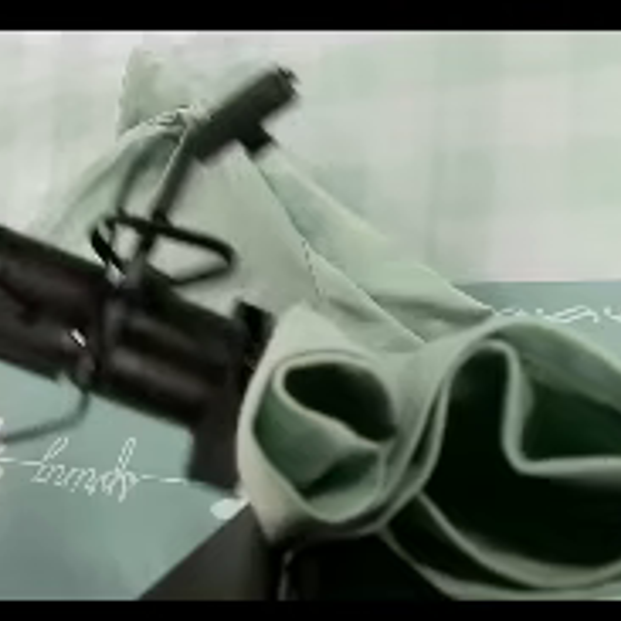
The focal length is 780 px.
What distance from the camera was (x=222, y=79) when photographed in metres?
0.562

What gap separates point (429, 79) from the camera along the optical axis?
492 mm

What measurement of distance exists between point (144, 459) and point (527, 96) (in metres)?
0.345

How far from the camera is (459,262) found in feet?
1.527

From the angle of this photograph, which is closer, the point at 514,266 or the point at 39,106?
the point at 514,266

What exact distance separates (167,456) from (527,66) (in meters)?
0.340

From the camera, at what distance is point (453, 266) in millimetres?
467

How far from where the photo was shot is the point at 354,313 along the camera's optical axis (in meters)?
0.466

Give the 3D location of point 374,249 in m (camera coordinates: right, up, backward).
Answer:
(0.039, 0.037, -0.483)

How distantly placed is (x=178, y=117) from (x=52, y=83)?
0.475 feet

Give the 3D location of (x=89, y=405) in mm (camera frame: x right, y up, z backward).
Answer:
(-165, -71, -573)

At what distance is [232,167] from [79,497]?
267mm

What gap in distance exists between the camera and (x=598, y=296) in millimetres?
429

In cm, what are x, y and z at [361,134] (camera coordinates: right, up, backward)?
(3.2, 11.3, -50.7)

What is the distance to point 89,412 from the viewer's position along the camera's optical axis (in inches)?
22.54

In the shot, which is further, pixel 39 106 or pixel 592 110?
pixel 39 106

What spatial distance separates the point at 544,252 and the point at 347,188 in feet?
0.431

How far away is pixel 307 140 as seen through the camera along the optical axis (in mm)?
523

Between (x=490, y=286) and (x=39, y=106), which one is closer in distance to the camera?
(x=490, y=286)

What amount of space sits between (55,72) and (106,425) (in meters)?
0.291

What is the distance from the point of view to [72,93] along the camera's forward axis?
623 mm
